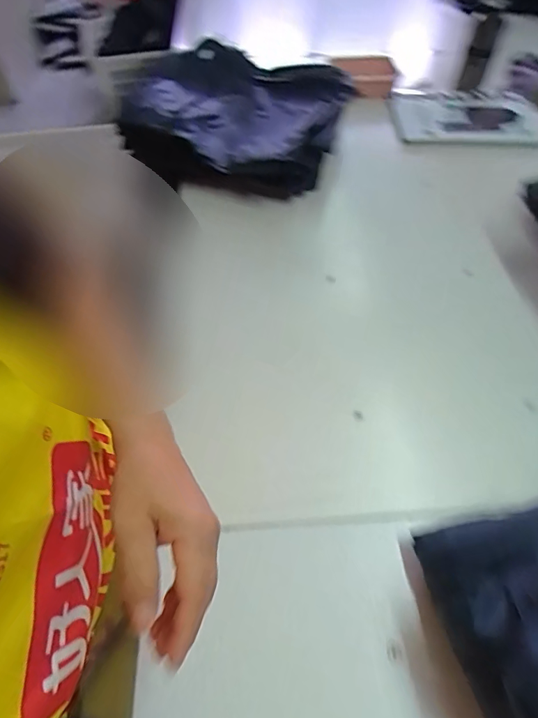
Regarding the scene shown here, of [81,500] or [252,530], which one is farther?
[252,530]

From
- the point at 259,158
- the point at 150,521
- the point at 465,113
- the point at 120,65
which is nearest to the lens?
the point at 150,521

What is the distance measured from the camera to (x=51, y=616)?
0.833ft

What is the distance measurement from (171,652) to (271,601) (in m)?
0.206

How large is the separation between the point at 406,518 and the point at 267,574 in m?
0.161

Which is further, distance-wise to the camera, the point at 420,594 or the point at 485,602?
the point at 420,594

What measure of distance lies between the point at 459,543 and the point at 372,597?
0.103 m

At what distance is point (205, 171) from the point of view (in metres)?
0.768

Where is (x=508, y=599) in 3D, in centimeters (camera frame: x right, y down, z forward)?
(19.2, 19.4, 34.0)

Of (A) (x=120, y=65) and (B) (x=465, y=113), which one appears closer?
(B) (x=465, y=113)

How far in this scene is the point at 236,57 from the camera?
936 millimetres

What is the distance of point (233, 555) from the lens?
17.66 inches

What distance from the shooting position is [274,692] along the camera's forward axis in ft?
1.295

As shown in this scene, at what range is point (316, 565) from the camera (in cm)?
44.3

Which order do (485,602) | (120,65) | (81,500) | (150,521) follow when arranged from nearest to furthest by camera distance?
(150,521) → (81,500) → (485,602) → (120,65)

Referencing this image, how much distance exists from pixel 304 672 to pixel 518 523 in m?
0.248

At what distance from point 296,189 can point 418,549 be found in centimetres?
61.8

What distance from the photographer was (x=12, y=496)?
0.733 feet

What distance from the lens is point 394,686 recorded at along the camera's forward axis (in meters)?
0.391

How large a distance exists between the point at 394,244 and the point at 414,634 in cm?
65.3

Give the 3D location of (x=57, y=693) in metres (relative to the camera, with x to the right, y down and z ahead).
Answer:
(-0.127, 0.201, 0.254)

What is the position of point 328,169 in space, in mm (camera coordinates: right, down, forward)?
(110, -350, 780)

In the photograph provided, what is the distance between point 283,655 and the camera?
0.409m
